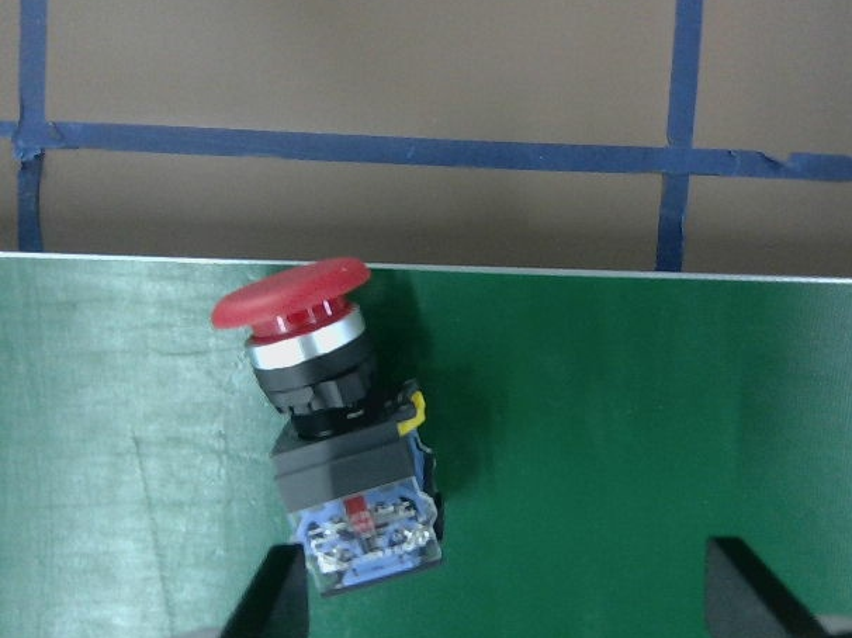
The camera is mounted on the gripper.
What's the left/right, up/down, in/out move that gets the jaws onto the red cap?
A. 4.9 centimeters to the right, 6.3 centimeters up, 0.0 centimeters back B. 4.9 centimeters to the left, 6.3 centimeters down, 0.0 centimeters back C. 4.9 centimeters to the right, 6.3 centimeters down, 0.0 centimeters back D. 4.9 centimeters to the left, 6.3 centimeters up, 0.0 centimeters back
D.
